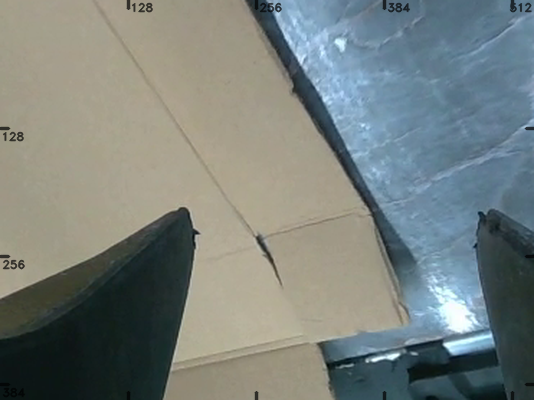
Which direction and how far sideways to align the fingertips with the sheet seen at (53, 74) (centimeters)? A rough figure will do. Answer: Left: 12 cm
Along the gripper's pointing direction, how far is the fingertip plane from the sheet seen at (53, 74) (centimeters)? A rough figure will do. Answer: 10 cm
